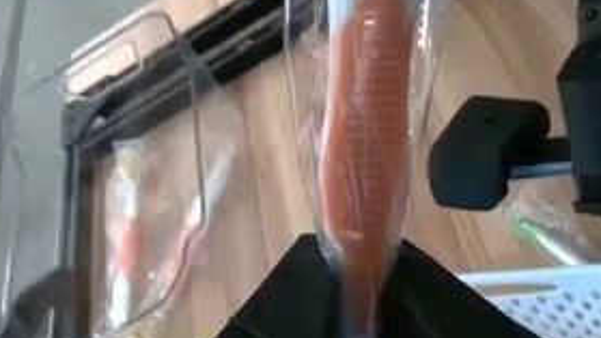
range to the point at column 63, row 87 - 714 mm
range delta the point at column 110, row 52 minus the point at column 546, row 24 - 247 mm
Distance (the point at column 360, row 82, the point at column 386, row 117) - 6 mm
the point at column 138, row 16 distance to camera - 745 mm
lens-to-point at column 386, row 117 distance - 92 mm
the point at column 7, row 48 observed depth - 2987 mm
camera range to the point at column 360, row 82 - 90 mm
